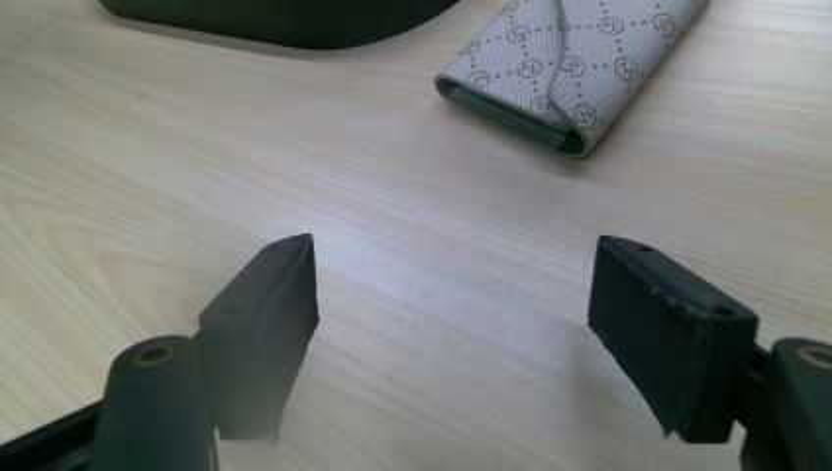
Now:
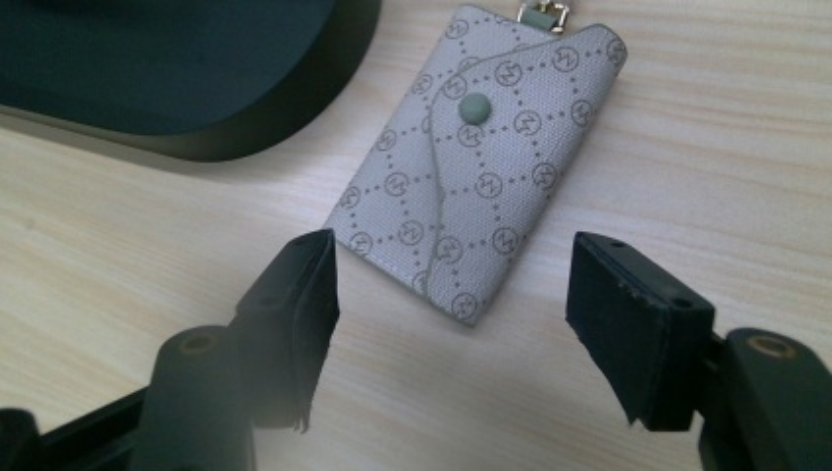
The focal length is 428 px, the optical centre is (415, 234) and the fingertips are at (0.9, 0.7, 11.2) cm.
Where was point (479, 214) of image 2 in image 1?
[602, 45]
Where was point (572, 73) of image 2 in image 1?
out of view
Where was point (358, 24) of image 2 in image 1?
out of view
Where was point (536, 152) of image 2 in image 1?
[656, 4]
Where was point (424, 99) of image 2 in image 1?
out of view
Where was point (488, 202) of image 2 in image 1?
[610, 36]
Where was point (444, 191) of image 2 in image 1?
[569, 25]
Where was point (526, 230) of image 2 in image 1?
[645, 69]
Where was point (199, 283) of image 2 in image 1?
[296, 138]
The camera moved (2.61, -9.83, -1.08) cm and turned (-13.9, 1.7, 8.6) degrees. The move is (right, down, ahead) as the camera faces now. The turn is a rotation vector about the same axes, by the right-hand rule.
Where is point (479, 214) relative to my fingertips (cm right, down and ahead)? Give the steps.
In image 1: (602, 45)
Lens distortion: small
Corrected for the turn = (602, 45) rotated by (13.9, -1.7, -8.6) degrees = (573, -124)
Parallax in y = -124 − 214 = -338 px
Pixels from centre = -124 − 234 = -358 px
Depth = (focal length × move down − pixels from centre × move ahead) ÷ parallax = (428 × (-9.83) − (-358) × (-1.08)) ÷ (-338) = (-4207.24 − 386.64) ÷ (-338) = -4593.88 ÷ (-338) = 13.6 cm
Right of the camera = (x − centre x) × depth ÷ focal length = (479 − 415) × 13.6 ÷ 428 = 2.0 cm
Down from the camera = (y − centre y) × depth ÷ focal length = (214 − 234) × 13.6 ÷ 428 = -0.6 cm
Offset = (right, down, depth) − fingertips = (2.0, -0.6, 13.6) − (0.9, 0.7, 11.2) = (1.1, -1.3, 2.4) cm
Is that point where the fingertips would close? no
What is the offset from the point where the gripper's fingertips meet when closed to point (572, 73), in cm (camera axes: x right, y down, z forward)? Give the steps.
In image 1: out of view, so can't triangulate
Depth ≈ 13.6 cm
Right of the camera = (x − centre x) × depth ÷ focal length = (572 − 415) × 13.6 ÷ 428 = 5.0 cm
Down from the camera = (y − centre y) × depth ÷ focal length = (73 − 234) × 13.6 ÷ 428 = -5.1 cm
Offset = (right, down, depth) − fingertips = (5.0, -5.1, 13.6) − (0.9, 0.7, 11.2) = (4.1, -5.8, 2.4) cm
Is that point where the fingertips would close? no
